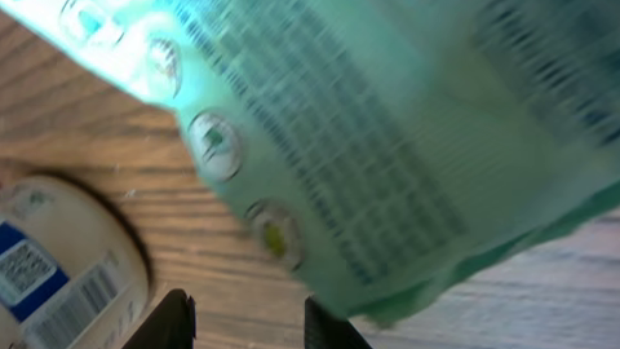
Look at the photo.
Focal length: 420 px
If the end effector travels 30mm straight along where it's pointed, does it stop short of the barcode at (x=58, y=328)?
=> No
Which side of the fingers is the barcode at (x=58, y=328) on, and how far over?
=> 2.1in left
